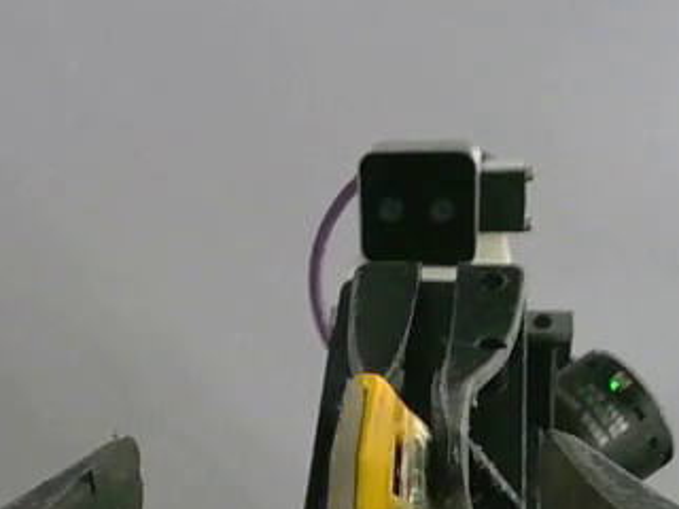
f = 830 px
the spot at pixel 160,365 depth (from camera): 31.2 inches
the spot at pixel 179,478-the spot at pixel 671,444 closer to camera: the spot at pixel 671,444
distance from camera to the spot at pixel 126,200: 30.9 inches
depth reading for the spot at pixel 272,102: 30.7 inches
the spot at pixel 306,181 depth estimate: 30.9 inches
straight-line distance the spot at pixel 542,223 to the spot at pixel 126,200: 15.3 inches
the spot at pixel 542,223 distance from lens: 30.9 inches
